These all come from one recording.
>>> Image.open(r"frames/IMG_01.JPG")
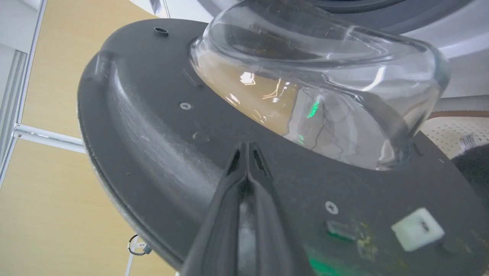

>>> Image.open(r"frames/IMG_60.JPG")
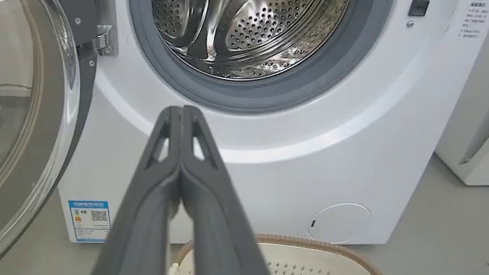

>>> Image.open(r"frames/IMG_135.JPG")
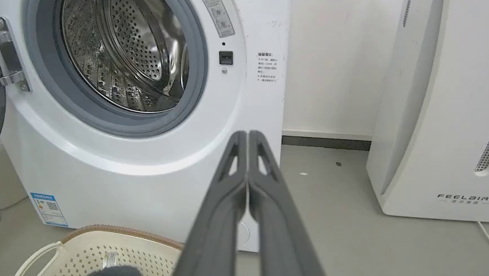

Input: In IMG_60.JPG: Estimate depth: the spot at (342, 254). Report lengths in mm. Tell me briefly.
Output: Estimated at 549mm.
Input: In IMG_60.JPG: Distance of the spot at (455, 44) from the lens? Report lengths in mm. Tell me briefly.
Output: The spot at (455, 44) sits about 484mm away.
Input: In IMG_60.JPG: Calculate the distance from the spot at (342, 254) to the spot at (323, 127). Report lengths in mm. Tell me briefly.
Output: The distance is about 187mm.
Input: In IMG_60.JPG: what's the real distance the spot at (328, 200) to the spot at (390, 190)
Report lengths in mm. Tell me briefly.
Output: My estimate is 108mm.
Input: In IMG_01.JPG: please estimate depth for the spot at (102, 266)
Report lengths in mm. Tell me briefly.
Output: The spot at (102, 266) sits about 878mm away.
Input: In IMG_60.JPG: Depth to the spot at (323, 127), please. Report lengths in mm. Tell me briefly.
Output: Somewhere near 558mm.
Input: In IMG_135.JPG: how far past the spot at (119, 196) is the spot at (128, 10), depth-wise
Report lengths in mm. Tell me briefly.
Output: That's about 161mm.
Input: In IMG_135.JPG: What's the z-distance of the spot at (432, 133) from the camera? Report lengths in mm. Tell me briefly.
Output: Close to 610mm.
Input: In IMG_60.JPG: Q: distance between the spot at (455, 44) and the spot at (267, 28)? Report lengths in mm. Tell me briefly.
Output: I get 414mm.
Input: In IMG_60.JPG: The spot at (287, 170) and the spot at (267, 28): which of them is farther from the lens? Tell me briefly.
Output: The spot at (267, 28), it's more distant.
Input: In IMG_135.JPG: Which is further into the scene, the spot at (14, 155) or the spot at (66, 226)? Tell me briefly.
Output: The spot at (66, 226) is the more distant one.
